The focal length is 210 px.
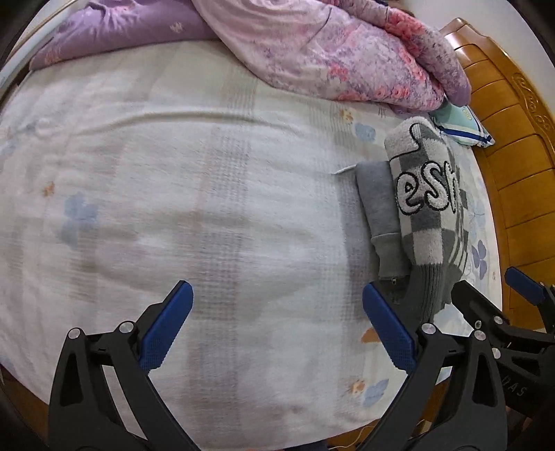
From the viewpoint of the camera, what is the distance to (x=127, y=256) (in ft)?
0.762

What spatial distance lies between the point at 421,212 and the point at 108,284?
0.440m

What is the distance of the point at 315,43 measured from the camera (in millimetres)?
365

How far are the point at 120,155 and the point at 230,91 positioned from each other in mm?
241

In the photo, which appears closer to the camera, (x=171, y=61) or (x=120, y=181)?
(x=120, y=181)

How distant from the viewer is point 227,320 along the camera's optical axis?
25.2 cm

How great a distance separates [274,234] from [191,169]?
6.22 inches

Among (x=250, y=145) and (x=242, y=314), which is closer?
(x=242, y=314)

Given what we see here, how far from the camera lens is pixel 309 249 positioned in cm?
31.3

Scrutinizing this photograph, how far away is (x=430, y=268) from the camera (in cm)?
21.8

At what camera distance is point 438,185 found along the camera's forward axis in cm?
23.0

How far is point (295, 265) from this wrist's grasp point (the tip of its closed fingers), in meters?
0.173

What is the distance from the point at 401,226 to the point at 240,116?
1.071 ft

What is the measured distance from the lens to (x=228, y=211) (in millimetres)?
292

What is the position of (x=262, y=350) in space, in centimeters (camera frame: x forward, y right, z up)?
(25.3, -2.2, -17.4)

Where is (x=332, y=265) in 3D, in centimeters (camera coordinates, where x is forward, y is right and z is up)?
(31.7, 8.4, -6.5)

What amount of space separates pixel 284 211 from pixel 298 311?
0.487 ft

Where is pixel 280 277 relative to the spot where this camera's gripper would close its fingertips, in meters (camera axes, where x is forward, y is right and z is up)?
(0.158, 0.004, -0.041)

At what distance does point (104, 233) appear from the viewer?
226 mm

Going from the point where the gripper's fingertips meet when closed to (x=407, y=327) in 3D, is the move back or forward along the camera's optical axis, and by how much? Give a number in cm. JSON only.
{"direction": "back", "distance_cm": 6.0}

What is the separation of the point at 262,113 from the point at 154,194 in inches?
9.52

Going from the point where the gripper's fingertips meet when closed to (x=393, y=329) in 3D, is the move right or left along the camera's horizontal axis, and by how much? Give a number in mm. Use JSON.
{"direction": "right", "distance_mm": 52}

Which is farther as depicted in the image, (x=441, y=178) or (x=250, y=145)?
(x=250, y=145)

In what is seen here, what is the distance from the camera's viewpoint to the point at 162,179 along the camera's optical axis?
274mm

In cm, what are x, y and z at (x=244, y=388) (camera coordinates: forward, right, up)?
(22.8, -4.8, -23.2)
